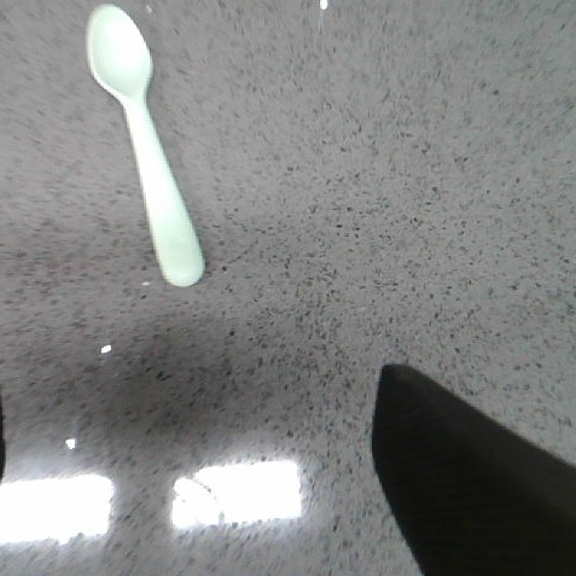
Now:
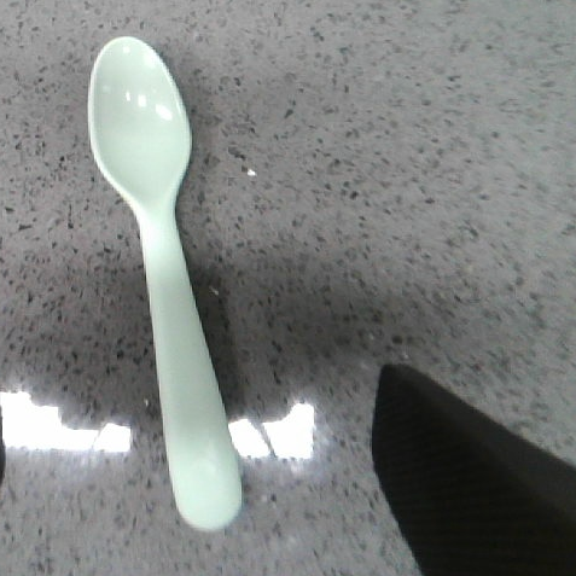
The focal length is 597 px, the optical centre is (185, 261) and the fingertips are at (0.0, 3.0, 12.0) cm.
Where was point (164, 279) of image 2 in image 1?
[146, 143]
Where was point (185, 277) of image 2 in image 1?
[159, 147]
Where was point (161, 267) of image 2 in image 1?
[142, 134]
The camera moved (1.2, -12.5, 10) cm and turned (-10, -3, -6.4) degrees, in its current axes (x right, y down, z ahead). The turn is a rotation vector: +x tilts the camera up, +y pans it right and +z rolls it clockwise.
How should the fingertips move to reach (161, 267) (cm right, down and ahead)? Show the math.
Same point in image 1: (142, 134)
Lens distortion: small
Corrected for the turn = (142, 134) rotated by (10, 3, 6.4) degrees = (193, 18)
Disparity in y = 18 - 267 = -249 px
Pixels from centre = 18 - 261 = -243 px
Depth = (focal length * move down - pixels from centre * move ahead) / disparity = (597 * (-12.5) - (-243) * 10) / (-249) = (-7462.5 - (-2430)) / (-249) = -5032.5 / (-249) = 20.2 cm
Right of the camera = (x - centre x) * depth / focal length = (161 - 185) * 20.2 / 597 = -0.8 cm
Down from the camera = (y - centre y) * depth / focal length = (267 - 261) * 20.2 / 597 = 0.2 cm
From the fingertips = (right, down, depth) - fingertips = (-0.8, 0.2, 20.2) - (0.0, 3.0, 12.0) = (-0.8, -2.8, 8.2) cm
Between the fingers? no
